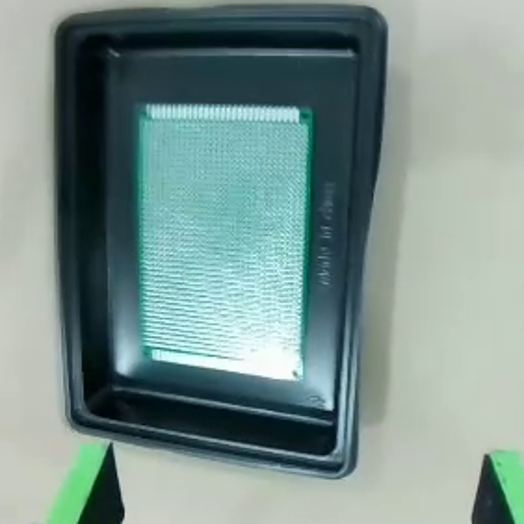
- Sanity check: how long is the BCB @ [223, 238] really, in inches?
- 4.7 in
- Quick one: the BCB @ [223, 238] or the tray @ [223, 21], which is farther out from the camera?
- the BCB
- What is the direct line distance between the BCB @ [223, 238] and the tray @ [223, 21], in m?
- 0.095 m
